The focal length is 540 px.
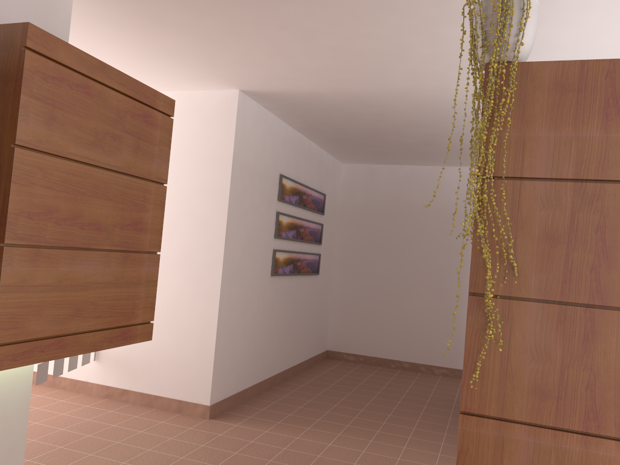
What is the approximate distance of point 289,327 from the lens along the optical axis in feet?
18.1

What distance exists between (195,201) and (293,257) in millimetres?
1565

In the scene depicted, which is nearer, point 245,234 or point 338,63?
point 338,63

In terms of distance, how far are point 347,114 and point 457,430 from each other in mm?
2723

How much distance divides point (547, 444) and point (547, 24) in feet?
6.38

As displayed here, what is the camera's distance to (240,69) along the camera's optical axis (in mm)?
3653

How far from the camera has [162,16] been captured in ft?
9.51

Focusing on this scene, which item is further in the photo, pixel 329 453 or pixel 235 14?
pixel 329 453

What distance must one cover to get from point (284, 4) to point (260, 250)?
2443 mm

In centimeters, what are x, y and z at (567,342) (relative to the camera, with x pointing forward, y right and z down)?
(172, 82, 35)

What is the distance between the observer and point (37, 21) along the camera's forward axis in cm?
232

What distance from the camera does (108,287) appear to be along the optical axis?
2319 mm

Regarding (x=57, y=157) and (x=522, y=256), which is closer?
(x=522, y=256)

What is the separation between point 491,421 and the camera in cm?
178

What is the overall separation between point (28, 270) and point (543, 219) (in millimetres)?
1786

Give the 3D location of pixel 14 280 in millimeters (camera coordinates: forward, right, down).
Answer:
(1862, -1023, 167)

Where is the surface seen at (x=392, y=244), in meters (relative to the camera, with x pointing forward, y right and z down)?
(6.67, 1.02, 0.15)

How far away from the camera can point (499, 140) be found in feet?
6.00

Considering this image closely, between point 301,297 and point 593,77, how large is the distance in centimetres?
432

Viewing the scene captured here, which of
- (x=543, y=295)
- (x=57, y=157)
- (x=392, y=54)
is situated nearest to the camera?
(x=543, y=295)

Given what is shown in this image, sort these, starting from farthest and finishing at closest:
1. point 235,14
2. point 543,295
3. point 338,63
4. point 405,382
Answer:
point 405,382
point 338,63
point 235,14
point 543,295

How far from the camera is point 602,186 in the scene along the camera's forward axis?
1717 mm

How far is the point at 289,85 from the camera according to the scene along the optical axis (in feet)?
12.8
